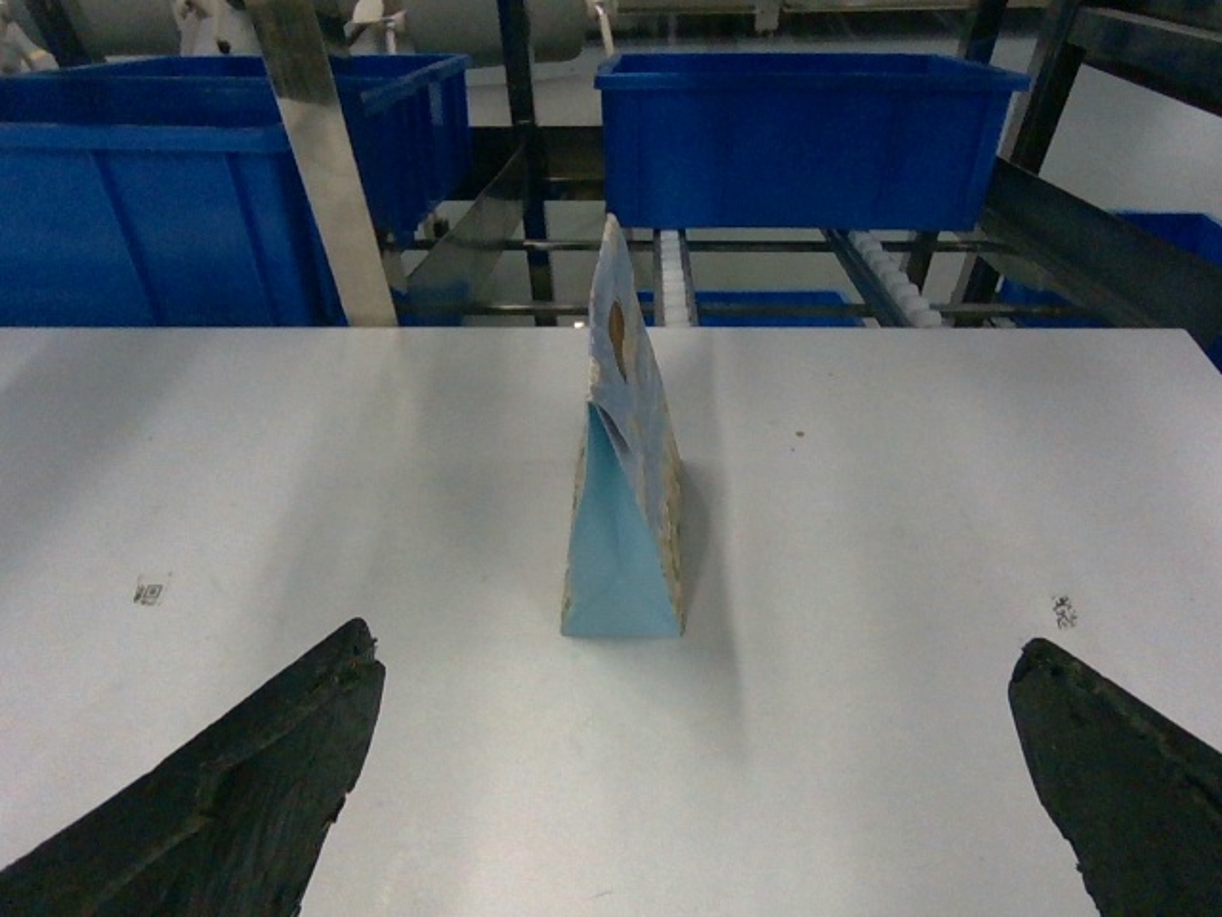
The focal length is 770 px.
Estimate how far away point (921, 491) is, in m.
0.42
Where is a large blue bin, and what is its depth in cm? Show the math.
Location: (728, 157)
Opposite edges: (606, 141), (997, 141)
Apparent size = 997 − 606 = 391 px
Actual size ≈ 43.1 cm
Depth = focal length × actual size / apparent size = 770 × 43.1 / 391 = 84.9 cm
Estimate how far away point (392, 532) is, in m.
0.41
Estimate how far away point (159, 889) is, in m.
0.06
